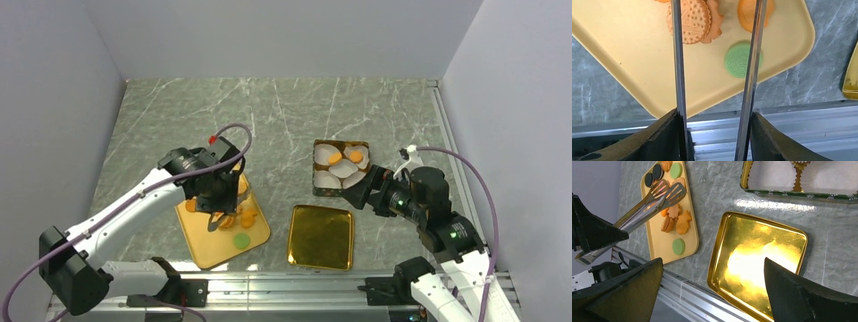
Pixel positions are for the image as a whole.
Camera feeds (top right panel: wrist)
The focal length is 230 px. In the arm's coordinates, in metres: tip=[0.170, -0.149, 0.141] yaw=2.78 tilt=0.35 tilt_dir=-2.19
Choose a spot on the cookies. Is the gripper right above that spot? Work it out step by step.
Cookies: pixel (690, 18)
Going straight down, the gripper lands at: (710, 43)
Gap right in the image ≈ -0.018 m
Gap up in the image ≈ 0.034 m
Image right, in the arm's axes = (cos(yaw), sin(yaw)) = (cos(2.78), sin(2.78)) = (-0.935, 0.354)
Image up, in the arm's axes = (-sin(yaw), cos(yaw)) = (-0.354, -0.935)
Move = gap right × image right + gap up × image up = -0.018 × (-0.935, 0.354) + 0.034 × (-0.354, -0.935) = (0.005, -0.038) m
Goal = tip + move = (0.170, -0.149) + (0.005, -0.038) = (0.175, -0.187) m
Distance to move = √(0.005² + (-0.038)²) = 0.038 m
Lined up (within 0.02 m)? 0.038 ≥ 0.02, so no
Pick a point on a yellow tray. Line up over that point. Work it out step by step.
Yellow tray: pixel (625, 75)
Going straight down, the gripper lands at: (710, 43)
Gap right in the image ≈ -0.102 m
Gap up in the image ≈ -0.038 m
Image right, in the arm's axes = (cos(yaw), sin(yaw)) = (cos(2.78), sin(2.78)) = (-0.935, 0.354)
Image up, in the arm's axes = (-sin(yaw), cos(yaw)) = (-0.354, -0.935)
Move = gap right × image right + gap up × image up = -0.102 × (-0.935, 0.354) + (-0.038) × (-0.354, -0.935) = (0.109, -0.001) m
Goal = tip + move = (0.170, -0.149) + (0.109, -0.001) = (0.279, -0.150) m
Distance to move = √(0.109² + (-0.001)²) = 0.109 m
Lined up already (within 0.02 m)? 0.109 ≥ 0.02, so no
